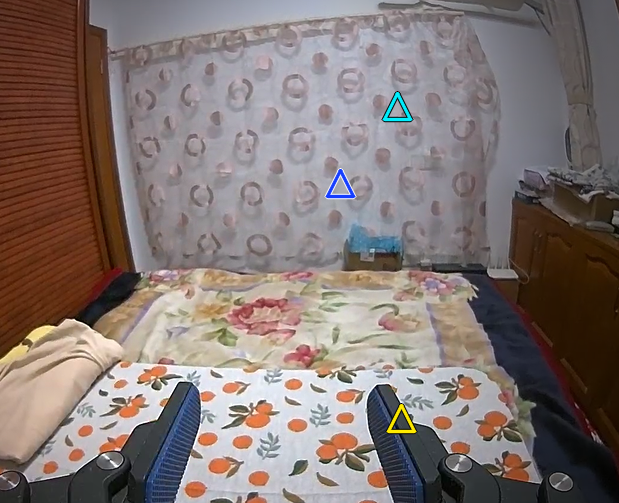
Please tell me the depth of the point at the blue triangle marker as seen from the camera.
Roughly 2.14 m.
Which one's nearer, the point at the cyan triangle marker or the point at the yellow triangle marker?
The point at the yellow triangle marker.
